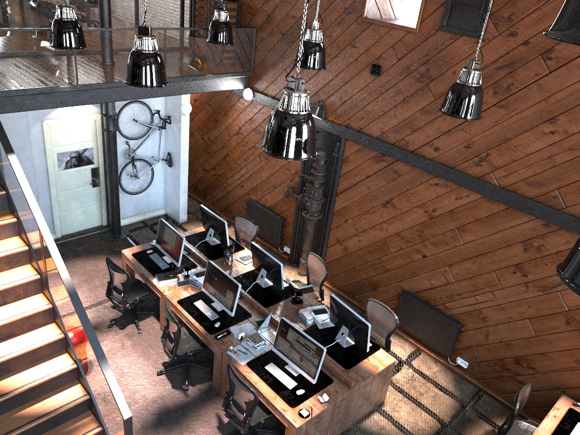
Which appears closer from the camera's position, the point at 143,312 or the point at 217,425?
the point at 217,425

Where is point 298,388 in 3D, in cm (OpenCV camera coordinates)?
(9, 197, 578)

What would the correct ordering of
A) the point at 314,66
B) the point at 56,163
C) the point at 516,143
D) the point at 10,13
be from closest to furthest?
the point at 516,143 → the point at 314,66 → the point at 10,13 → the point at 56,163

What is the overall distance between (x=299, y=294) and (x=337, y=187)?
2008 mm

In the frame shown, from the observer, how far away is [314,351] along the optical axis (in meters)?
5.71

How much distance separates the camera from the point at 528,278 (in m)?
6.28

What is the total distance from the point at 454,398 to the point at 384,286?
6.34 feet

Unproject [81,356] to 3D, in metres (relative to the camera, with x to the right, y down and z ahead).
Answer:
(-2.11, 1.41, 5.08)

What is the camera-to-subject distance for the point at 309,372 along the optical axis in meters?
5.79

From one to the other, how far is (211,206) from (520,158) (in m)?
6.70

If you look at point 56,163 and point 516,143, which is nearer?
point 516,143

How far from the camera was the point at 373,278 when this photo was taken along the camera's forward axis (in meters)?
8.15

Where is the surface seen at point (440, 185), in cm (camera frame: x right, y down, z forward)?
(205, -44, 685)

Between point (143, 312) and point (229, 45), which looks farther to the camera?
point (229, 45)

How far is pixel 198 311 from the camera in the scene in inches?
267

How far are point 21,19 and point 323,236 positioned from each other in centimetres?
592

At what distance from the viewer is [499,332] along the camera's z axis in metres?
6.76

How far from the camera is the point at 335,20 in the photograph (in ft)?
24.3

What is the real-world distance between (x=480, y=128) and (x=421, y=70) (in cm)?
111

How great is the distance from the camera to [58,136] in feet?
28.1

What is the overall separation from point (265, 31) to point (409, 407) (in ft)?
20.6

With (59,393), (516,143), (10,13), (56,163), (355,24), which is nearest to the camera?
(59,393)

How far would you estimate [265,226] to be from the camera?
31.8 feet
